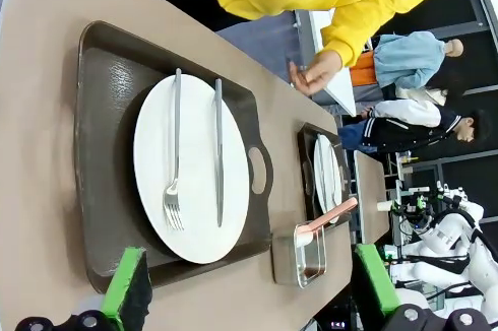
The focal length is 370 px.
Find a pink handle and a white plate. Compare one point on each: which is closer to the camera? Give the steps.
Pink handle: pixel (345, 207), depth ≈ 70.5 cm
White plate: pixel (202, 243), depth ≈ 48.1 cm
Compare the depths: 48.1 < 70.5
Closer to the camera: white plate
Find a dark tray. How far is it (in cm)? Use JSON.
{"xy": [121, 66], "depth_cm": 41.8}
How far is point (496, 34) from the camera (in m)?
3.718
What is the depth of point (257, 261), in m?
0.638
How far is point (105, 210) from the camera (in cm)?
36.4
